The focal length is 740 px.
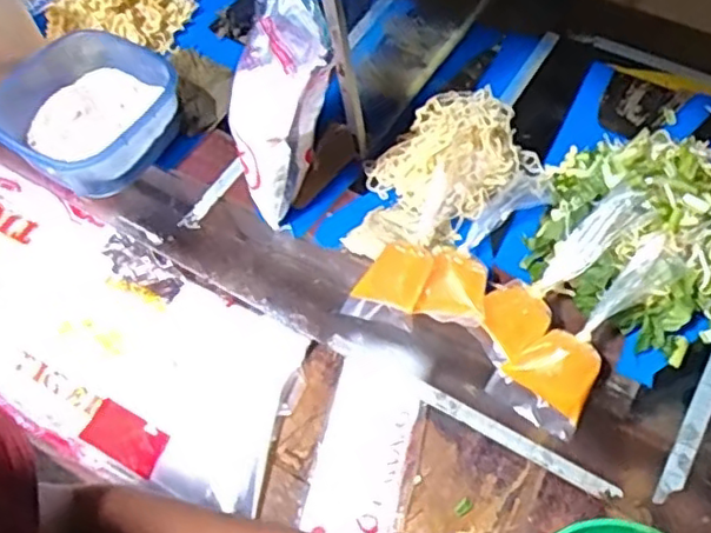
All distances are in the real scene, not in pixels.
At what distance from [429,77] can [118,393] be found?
0.371 meters

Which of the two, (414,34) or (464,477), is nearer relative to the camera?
(464,477)

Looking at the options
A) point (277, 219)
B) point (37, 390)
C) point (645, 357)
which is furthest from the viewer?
point (37, 390)

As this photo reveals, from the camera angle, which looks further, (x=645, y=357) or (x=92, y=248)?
(x=92, y=248)

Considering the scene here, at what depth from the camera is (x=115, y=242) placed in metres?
0.708

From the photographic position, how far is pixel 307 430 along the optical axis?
1.998ft

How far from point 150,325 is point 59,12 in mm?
286

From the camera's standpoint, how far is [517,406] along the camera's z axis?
0.449 metres

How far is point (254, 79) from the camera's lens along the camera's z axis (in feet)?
1.684

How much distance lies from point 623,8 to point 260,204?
0.367m

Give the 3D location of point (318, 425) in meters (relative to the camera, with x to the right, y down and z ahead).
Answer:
(-0.029, 0.128, 0.609)

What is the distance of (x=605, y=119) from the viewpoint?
0.562 m

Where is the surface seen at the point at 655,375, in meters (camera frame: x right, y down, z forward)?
(0.189, 0.069, 0.456)

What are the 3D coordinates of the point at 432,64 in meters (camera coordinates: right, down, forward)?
(0.065, -0.171, 0.611)

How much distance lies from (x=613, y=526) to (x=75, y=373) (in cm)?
46.0

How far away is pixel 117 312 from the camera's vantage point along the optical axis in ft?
2.216

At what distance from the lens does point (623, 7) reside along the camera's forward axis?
24.60 inches

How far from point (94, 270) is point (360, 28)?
0.328 m

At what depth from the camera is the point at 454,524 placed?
1.826 ft

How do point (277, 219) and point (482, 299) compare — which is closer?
point (482, 299)

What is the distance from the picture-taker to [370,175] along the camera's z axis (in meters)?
0.546

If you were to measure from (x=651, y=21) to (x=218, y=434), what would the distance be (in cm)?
50.5

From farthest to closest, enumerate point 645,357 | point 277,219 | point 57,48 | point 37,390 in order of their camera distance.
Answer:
point 37,390, point 57,48, point 277,219, point 645,357
